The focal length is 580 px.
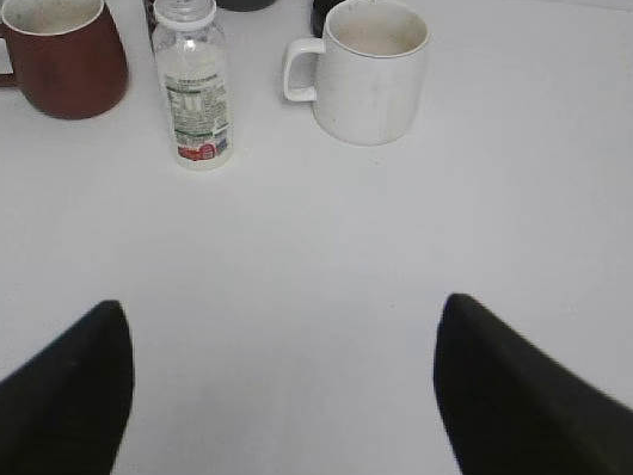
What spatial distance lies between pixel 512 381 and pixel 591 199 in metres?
0.419

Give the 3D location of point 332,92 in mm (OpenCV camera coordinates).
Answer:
(13, -114, 459)

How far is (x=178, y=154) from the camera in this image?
1.468 feet

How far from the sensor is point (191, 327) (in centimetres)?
37.7

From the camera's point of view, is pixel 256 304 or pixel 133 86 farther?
pixel 133 86

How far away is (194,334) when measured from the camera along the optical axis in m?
0.374

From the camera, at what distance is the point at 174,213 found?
43.1 cm

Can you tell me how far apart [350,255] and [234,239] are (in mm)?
84

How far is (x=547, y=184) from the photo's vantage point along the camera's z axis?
472 millimetres

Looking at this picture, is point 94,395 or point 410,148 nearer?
point 94,395

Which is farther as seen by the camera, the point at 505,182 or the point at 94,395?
the point at 505,182

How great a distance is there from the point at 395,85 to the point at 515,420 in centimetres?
38.1

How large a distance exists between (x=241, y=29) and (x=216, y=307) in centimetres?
31.4

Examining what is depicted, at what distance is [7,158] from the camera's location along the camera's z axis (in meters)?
0.452

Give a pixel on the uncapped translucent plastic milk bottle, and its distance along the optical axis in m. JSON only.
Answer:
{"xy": [192, 74], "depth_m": 0.384}

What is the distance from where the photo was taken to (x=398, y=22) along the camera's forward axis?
0.475 metres

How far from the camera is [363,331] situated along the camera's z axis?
384 millimetres

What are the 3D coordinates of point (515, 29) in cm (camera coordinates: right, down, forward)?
(20.0, -21.0, 59.8)
